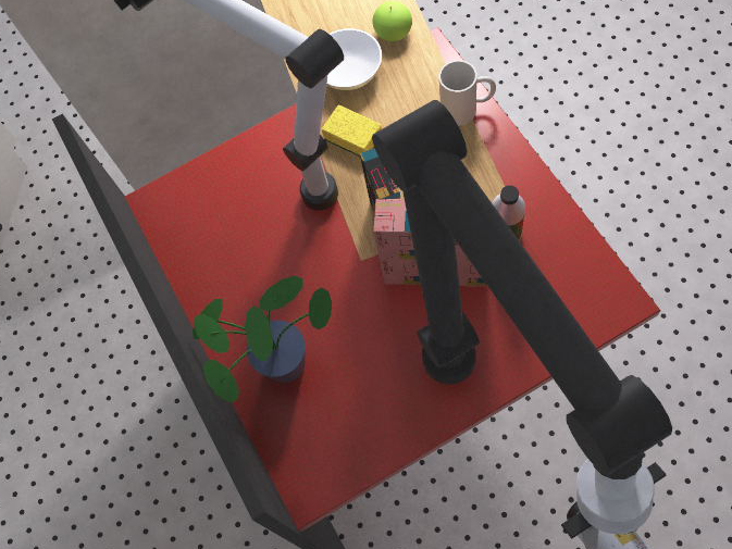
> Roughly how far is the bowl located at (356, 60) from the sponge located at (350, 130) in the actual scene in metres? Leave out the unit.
0.19
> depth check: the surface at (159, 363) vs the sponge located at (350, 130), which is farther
surface at (159, 363)
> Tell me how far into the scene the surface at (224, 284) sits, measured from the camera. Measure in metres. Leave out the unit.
1.62
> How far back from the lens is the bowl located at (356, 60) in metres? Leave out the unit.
1.78
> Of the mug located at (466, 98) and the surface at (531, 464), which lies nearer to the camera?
mug located at (466, 98)
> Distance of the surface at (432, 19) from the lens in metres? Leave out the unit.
2.85
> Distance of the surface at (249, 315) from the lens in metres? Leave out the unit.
1.19
